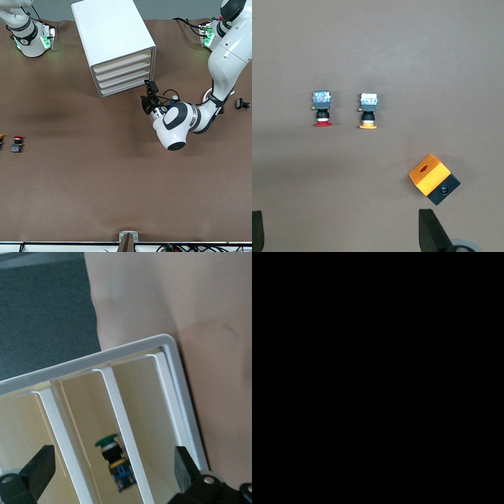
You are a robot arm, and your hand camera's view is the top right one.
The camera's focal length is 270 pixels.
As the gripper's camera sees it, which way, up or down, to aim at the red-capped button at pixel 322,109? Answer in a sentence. Move up in the image.
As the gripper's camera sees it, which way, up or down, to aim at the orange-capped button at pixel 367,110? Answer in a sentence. Move up in the image.
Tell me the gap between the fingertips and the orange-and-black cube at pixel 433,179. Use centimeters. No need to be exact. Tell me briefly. About 42 cm from the orange-and-black cube at pixel 433,179.
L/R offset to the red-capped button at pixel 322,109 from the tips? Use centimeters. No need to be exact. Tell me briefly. 6 cm to the left.
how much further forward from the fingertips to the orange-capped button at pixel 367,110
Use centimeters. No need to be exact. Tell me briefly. 41 cm forward.
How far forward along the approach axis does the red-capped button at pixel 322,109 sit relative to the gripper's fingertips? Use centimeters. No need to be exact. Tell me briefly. Approximately 41 cm.
